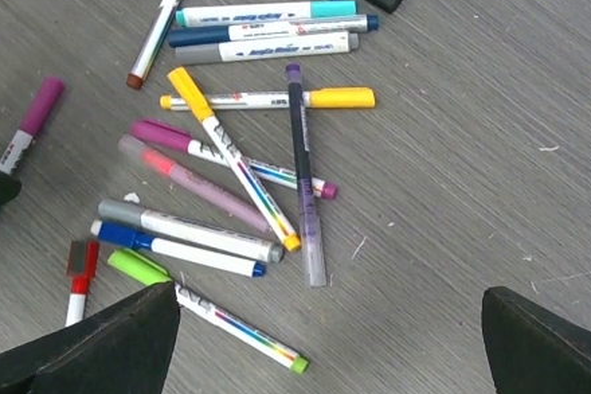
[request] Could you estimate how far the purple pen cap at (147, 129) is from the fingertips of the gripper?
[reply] The separation between the fingertips and the purple pen cap at (147, 129) measures 245 millimetres.
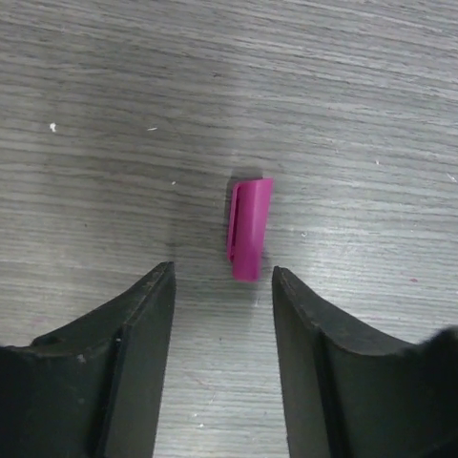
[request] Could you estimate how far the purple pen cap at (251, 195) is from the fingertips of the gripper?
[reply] The separation between the fingertips and the purple pen cap measures 33 millimetres.
